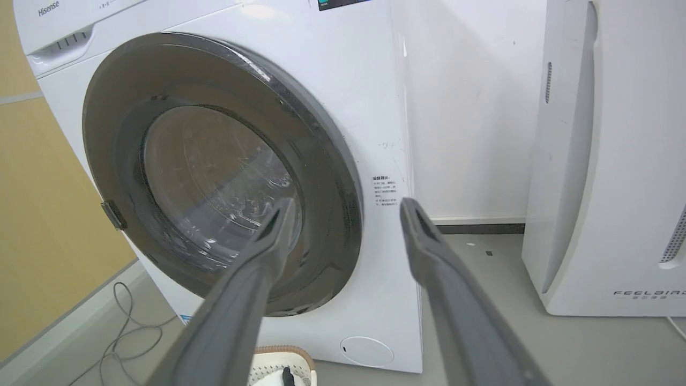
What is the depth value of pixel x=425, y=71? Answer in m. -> 0.734 m.
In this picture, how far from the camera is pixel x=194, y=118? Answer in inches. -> 16.3 in.
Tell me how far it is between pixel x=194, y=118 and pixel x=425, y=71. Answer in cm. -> 60.9 cm.
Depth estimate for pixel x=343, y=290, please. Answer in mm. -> 472 mm.
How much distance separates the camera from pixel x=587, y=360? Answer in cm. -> 51.9 cm.
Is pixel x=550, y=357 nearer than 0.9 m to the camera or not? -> Yes.
